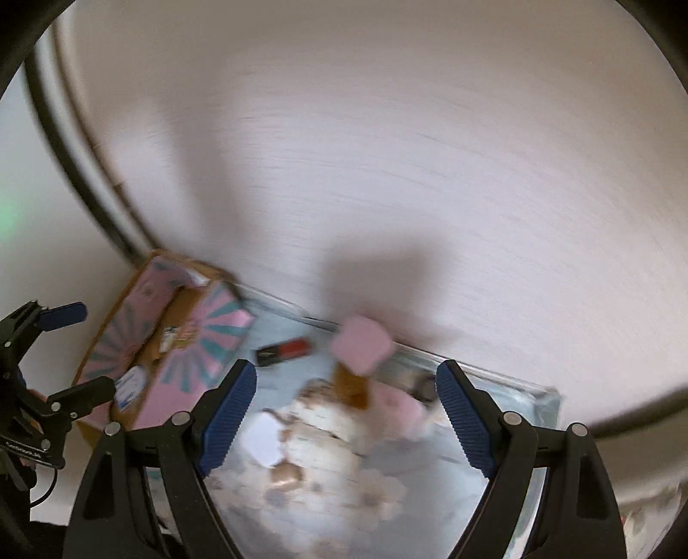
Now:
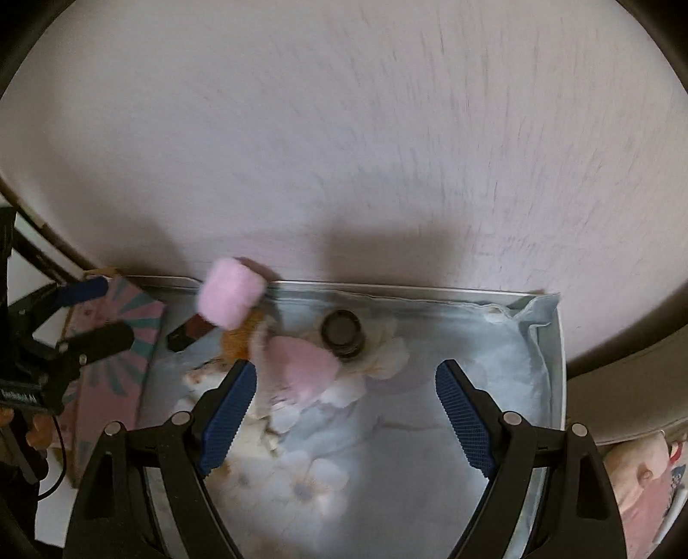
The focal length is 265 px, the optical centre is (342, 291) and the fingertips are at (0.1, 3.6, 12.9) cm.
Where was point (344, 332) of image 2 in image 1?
[430, 390]
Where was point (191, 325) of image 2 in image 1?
[285, 347]
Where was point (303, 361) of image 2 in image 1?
[394, 404]
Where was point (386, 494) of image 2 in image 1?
[430, 505]
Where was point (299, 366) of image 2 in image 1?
[390, 407]
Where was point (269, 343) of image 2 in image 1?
[376, 387]
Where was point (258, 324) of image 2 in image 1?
[376, 373]
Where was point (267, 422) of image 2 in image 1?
[354, 446]
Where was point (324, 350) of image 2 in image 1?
[411, 400]
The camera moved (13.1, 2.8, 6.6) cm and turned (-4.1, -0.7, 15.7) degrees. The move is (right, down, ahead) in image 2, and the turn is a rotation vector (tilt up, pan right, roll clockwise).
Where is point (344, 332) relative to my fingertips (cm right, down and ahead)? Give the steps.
Same point in image 1: (430, 390)
Lens distortion: too large to triangulate
Depth ≈ 22.1 cm
Right of the camera = (x - centre x) * depth / focal length = (344 - 342) * 22.1 / 265 = 0.2 cm
Down from the camera = (y - centre y) * depth / focal length = (332 - 291) * 22.1 / 265 = 3.4 cm
From the fingertips = (right, down, depth) - fingertips = (0.2, 3.4, 22.1) - (0.1, 3.6, 12.9) = (0.1, -0.2, 9.2) cm
Would the fingertips close on that exact spot? no
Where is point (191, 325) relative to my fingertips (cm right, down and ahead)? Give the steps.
Same point in image 1: (285, 347)
Lens distortion: too large to triangulate
Depth ≈ 26.8 cm
Right of the camera ≈ -17.5 cm
Down from the camera ≈ 3.9 cm
From the fingertips = (right, down, depth) - fingertips = (-17.5, 3.9, 26.8) - (0.1, 3.6, 12.9) = (-17.6, 0.3, 13.9) cm
Would the fingertips close on that exact spot? no
